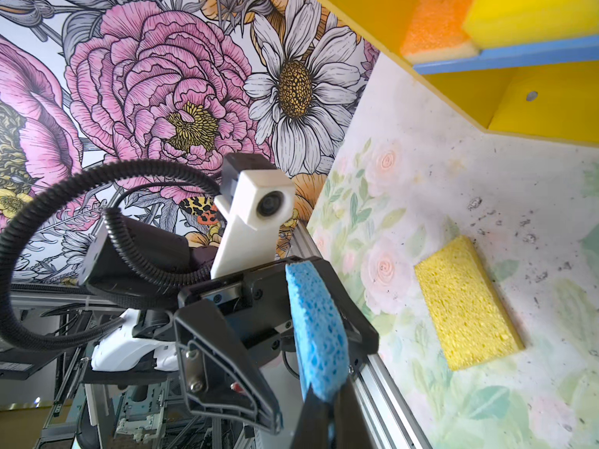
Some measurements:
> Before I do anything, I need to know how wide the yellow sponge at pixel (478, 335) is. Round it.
3 inches.
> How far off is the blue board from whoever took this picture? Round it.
5 inches.
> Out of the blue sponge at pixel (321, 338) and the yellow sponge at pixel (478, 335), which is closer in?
The blue sponge.
